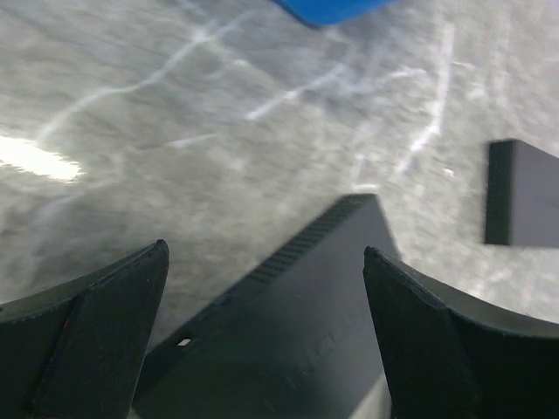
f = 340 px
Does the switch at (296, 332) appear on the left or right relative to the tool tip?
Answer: Right
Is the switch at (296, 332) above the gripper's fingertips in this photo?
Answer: No
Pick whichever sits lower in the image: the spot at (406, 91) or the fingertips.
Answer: The fingertips
